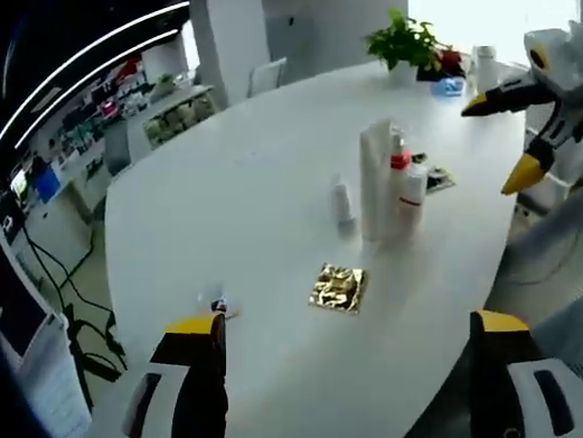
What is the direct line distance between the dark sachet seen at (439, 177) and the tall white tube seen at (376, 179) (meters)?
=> about 0.258 meters
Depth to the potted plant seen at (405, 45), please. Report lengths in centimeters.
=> about 73.4 centimeters
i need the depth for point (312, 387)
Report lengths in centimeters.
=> about 21.3 centimeters
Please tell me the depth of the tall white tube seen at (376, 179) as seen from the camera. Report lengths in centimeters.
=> about 22.5 centimeters
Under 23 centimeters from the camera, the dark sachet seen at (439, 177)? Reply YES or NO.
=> NO
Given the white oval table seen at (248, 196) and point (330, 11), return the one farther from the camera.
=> point (330, 11)
